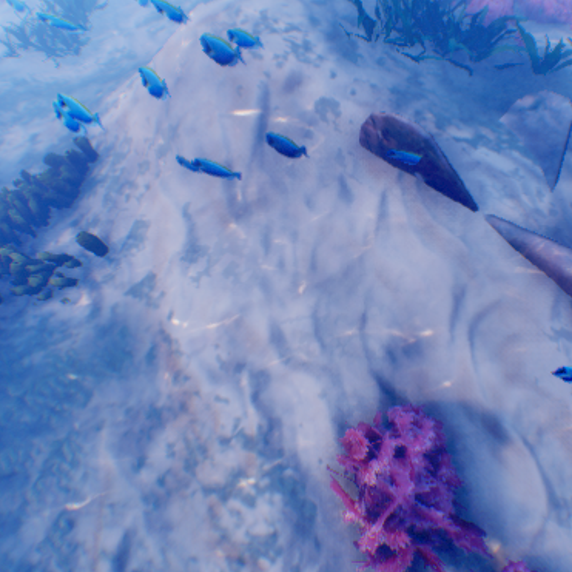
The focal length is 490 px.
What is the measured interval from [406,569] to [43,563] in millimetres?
3770

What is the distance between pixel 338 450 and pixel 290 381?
37.0 inches

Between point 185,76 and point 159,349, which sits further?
point 185,76

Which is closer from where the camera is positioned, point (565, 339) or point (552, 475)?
point (552, 475)

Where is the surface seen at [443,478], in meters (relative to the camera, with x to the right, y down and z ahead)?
(1.58, 1.90, 4.84)

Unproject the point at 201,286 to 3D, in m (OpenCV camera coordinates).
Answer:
(-1.08, -0.02, 6.91)

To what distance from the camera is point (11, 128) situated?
1124 centimetres

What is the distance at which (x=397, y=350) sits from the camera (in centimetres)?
562

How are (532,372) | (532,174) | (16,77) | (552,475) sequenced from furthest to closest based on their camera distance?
(16,77) > (532,174) > (532,372) > (552,475)

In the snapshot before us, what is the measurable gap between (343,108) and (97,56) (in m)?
9.59

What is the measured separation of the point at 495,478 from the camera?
4.98 meters

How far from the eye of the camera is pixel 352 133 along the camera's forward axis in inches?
270

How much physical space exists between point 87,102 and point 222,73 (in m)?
4.98

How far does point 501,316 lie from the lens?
219 inches

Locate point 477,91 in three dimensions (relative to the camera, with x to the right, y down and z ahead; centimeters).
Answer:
(308, -312, 734)

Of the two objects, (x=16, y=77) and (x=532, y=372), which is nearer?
(x=532, y=372)

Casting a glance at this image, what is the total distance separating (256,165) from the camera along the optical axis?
23.3 ft

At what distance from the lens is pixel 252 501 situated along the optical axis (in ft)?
17.8

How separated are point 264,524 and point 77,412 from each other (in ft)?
9.12

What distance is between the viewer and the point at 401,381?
550cm

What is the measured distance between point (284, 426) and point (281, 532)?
1.02 m

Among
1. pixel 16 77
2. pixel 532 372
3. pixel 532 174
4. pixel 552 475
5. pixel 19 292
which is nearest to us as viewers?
pixel 552 475

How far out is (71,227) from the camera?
8716 mm
